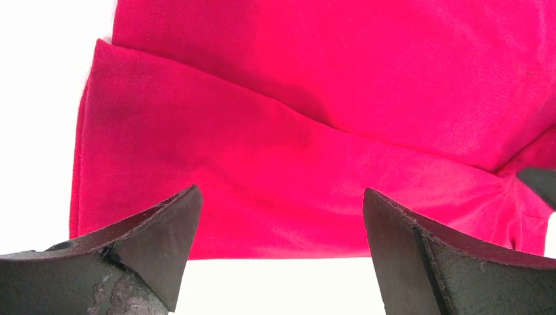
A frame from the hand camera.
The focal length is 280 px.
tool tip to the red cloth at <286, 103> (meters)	0.058
